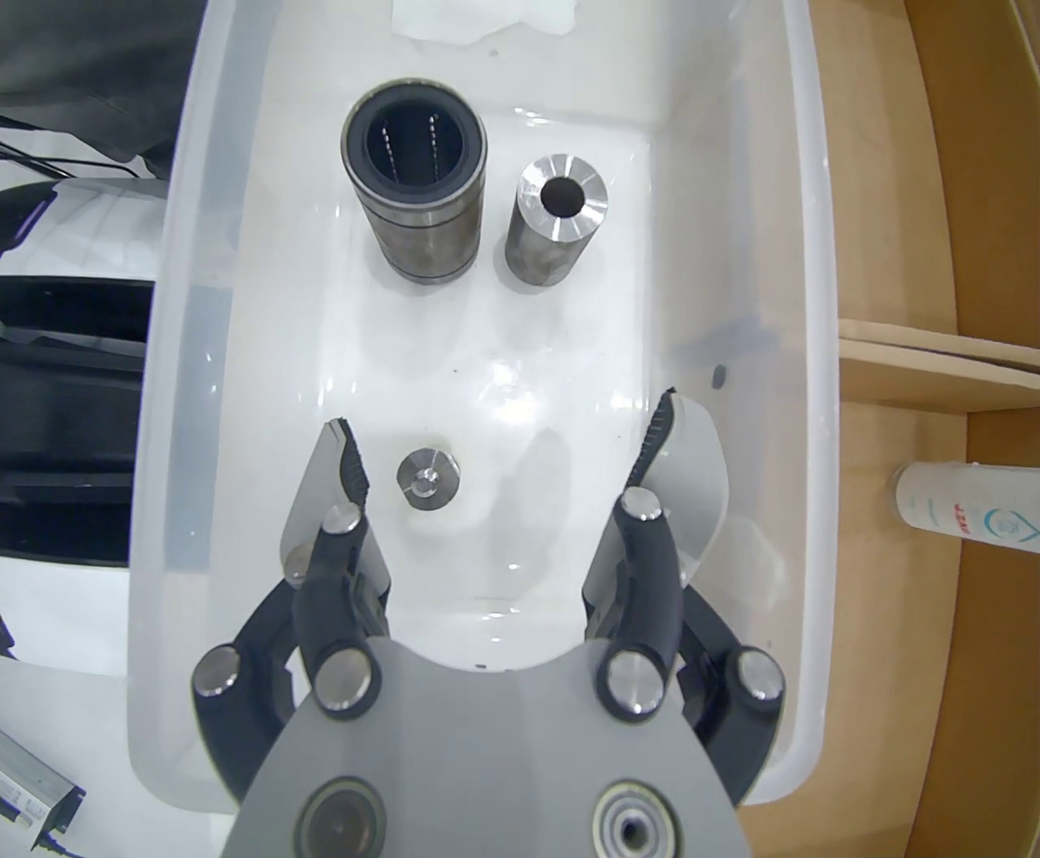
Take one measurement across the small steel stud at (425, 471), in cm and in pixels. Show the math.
Actual span ≈ 2.9 cm
Edges: (414, 450), (444, 505)
Span in pixels = √((444 − 414)² + (505 − 450)²) = 63 px
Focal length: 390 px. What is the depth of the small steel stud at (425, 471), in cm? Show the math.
Depth = focal length × actual span / span in pixels = 390 × 2.9 / 63 = 18.0 cm
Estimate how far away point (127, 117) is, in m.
0.314
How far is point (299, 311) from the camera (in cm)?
19.2
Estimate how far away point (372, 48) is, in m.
0.171
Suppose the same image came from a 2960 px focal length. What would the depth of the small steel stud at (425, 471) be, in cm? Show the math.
Depth = focal length × actual span / span in pixels = 2960 × 2.9 / 63 = 136.3 cm
